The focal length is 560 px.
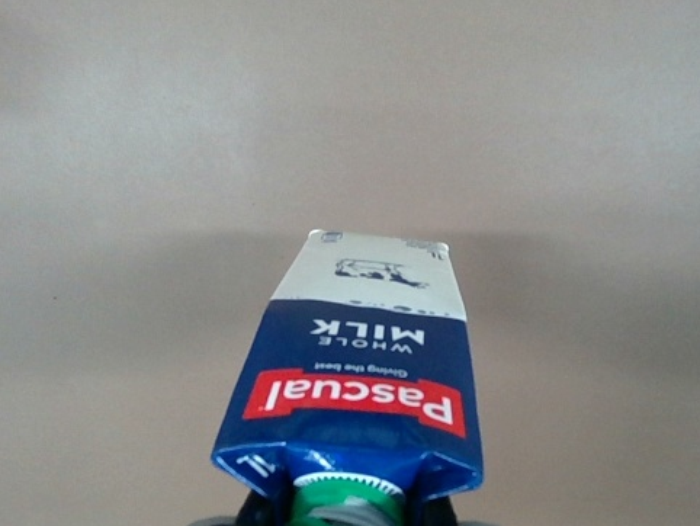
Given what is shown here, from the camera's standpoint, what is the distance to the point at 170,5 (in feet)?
1.594

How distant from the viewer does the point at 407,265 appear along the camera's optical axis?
0.216 meters

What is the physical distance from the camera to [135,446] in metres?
0.556

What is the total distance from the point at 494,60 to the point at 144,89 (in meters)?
0.296

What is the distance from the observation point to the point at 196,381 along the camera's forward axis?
0.540m

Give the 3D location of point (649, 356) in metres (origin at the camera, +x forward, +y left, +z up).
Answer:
(0.507, -0.283, -0.088)

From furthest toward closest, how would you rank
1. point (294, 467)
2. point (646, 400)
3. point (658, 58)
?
point (646, 400)
point (658, 58)
point (294, 467)

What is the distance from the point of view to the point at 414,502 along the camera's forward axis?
12.9 centimetres

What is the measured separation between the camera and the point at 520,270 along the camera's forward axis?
0.502m

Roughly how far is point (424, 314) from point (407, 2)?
1.229ft

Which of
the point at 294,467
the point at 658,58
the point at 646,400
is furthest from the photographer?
the point at 646,400

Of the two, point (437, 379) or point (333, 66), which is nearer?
point (437, 379)

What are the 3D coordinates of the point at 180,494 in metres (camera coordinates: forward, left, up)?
(0.562, 0.170, -0.234)

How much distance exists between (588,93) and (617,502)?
0.395m

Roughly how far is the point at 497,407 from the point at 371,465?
17.05 inches

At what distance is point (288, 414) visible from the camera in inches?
5.21

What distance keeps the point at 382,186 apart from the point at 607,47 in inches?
8.67

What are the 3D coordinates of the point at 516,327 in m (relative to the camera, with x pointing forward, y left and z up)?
(0.511, -0.155, -0.060)

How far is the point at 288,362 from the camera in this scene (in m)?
0.150

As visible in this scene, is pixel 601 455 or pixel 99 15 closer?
pixel 99 15

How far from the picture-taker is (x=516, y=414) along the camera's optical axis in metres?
0.525

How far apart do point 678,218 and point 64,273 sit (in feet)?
1.828

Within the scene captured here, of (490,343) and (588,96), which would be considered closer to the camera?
(588,96)
